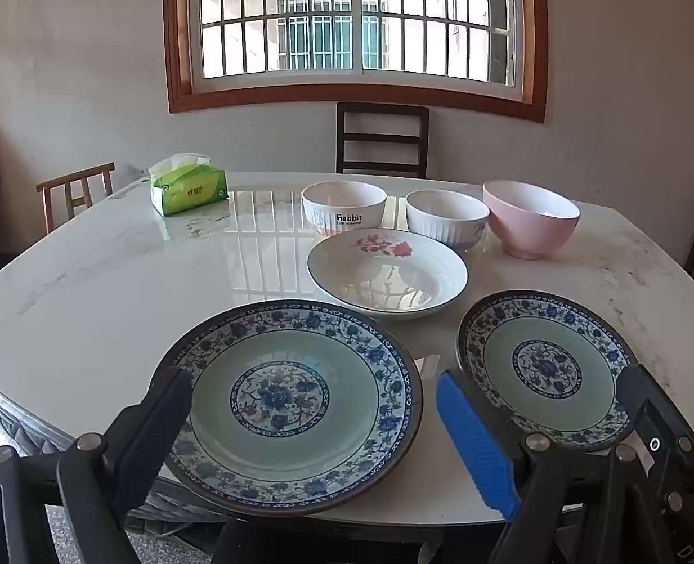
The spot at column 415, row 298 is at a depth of 358 millimetres.
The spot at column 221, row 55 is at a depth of 1222 millimetres.
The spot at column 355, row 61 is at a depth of 1171 millimetres.
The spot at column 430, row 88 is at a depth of 1108 millimetres.
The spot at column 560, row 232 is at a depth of 377 millimetres.
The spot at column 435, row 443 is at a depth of 215 millimetres.
